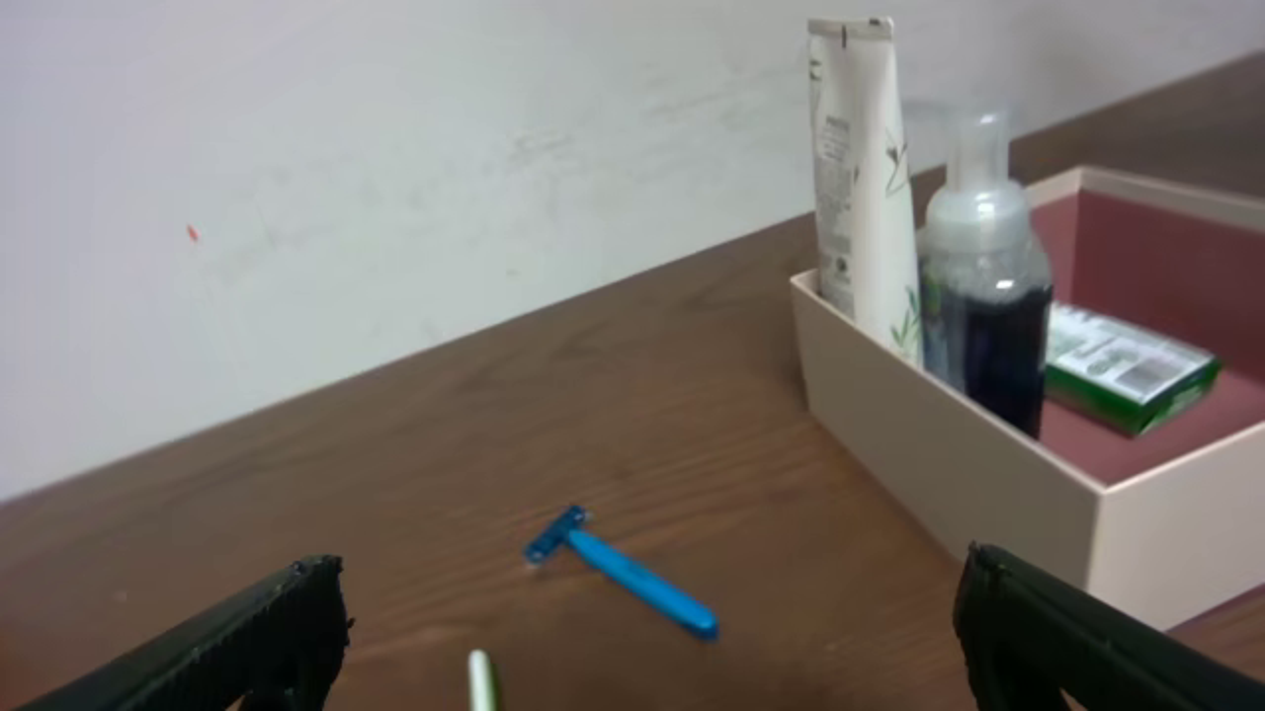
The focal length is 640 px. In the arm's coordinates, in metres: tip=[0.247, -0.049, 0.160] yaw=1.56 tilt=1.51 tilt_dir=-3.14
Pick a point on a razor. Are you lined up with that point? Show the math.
Razor: pixel (631, 573)
Going straight down, the gripper lands: below the image
Error right in the image ≈ -0.041 m
Error up in the image ≈ 0.149 m
Image right, in the arm's axes = (cos(yaw), sin(yaw)) = (cos(1.56), sin(1.56)) = (0.011, 1.000)
Image up, in the arm's axes = (-sin(yaw), cos(yaw)) = (-1.000, 0.011)
Move = error right × image right + error up × image up = -0.041 × (0.011, 1.000) + 0.149 × (-1.000, 0.011) = (-0.149, -0.039) m
New position = tip + move = (0.247, -0.049) + (-0.149, -0.039) = (0.098, -0.088) m
Length of the move = √((-0.149)² + (-0.039)²) = 0.154 m
Lined up (within 0.02 m)? 0.154 ≥ 0.02, so no
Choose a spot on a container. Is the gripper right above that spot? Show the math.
Container: pixel (989, 474)
Going straight down, the gripper lands: below the image
Error right in the image ≈ 0.107 m
Error up in the image ≈ 0.112 m
Image right, in the arm's axes = (cos(yaw), sin(yaw)) = (cos(1.56), sin(1.56)) = (0.011, 1.000)
Image up, in the arm's axes = (-sin(yaw), cos(yaw)) = (-1.000, 0.011)
Move = error right × image right + error up × image up = 0.107 × (0.011, 1.000) + 0.112 × (-1.000, 0.011) = (-0.111, 0.108) m
New position = tip + move = (0.247, -0.049) + (-0.111, 0.108) = (0.136, 0.059) m
Length of the move = √((-0.111)² + 0.108²) = 0.155 m
Lined up (within 0.02 m)? 0.155 ≥ 0.02, so no
